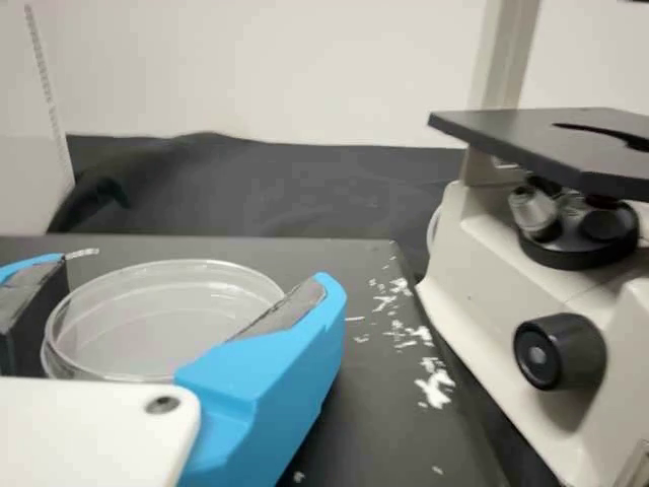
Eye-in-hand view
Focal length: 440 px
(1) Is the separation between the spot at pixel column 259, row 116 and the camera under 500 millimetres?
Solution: no
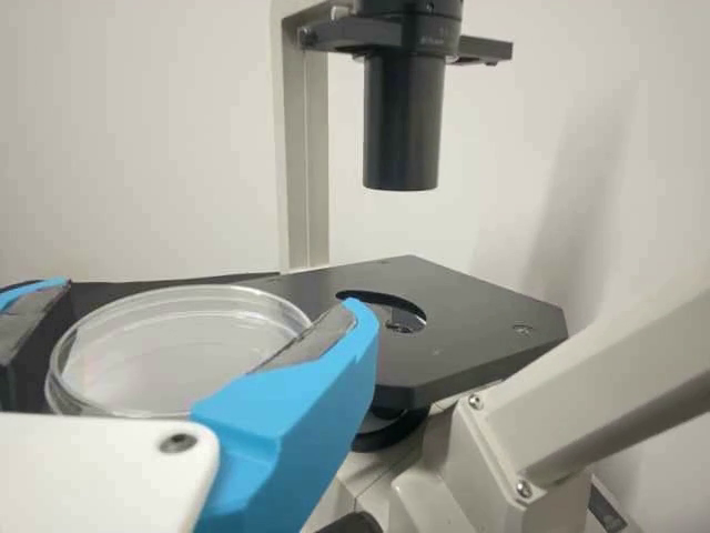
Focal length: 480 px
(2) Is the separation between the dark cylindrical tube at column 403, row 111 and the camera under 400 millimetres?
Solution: yes
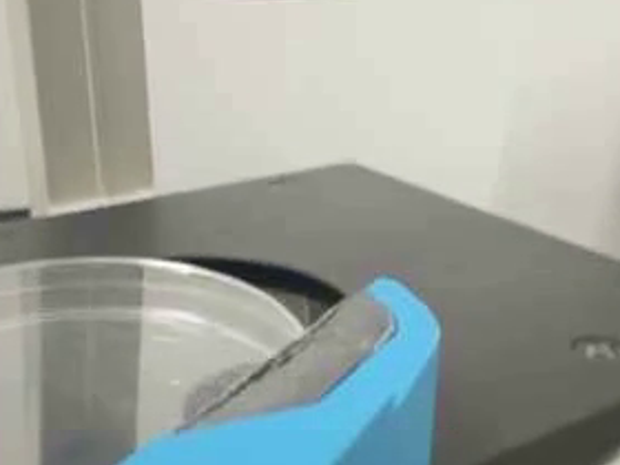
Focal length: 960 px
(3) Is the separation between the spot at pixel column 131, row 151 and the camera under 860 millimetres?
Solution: yes
